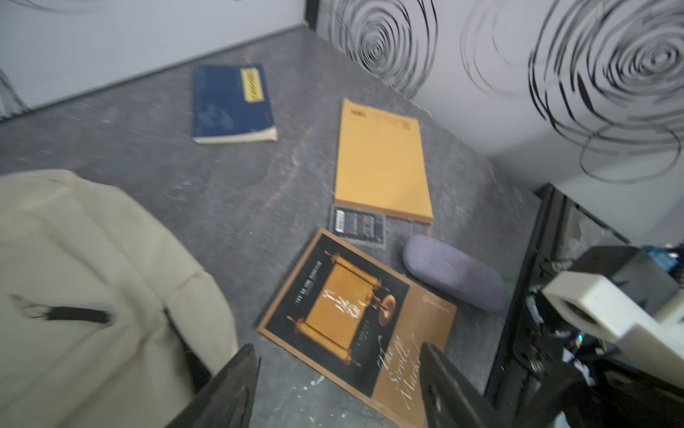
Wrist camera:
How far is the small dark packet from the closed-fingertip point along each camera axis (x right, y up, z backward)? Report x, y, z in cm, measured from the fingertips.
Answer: 3.1, 3.9, -27.4
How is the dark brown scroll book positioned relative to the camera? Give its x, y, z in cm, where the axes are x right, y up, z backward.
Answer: 2.0, -11.5, -29.9
